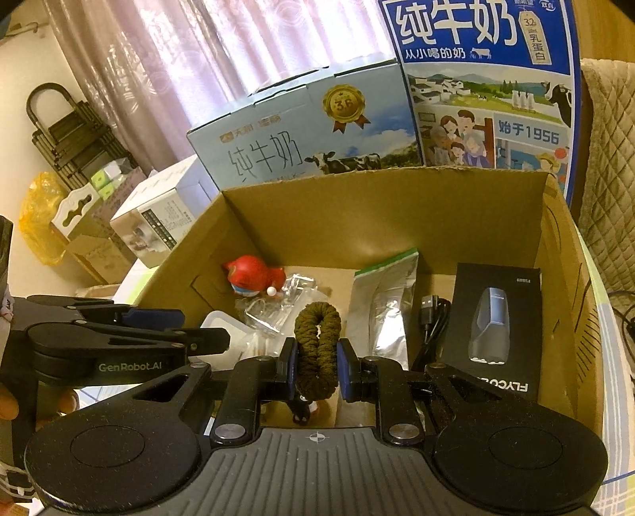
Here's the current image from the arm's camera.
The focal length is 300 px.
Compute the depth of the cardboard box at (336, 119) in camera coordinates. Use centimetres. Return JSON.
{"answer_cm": 30.2}
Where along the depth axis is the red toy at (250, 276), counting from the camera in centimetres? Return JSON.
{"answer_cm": 30.5}
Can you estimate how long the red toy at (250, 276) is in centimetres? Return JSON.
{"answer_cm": 6.5}
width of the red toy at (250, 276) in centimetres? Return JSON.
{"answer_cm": 4.2}
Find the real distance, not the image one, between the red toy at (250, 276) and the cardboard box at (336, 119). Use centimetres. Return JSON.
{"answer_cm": 19.9}
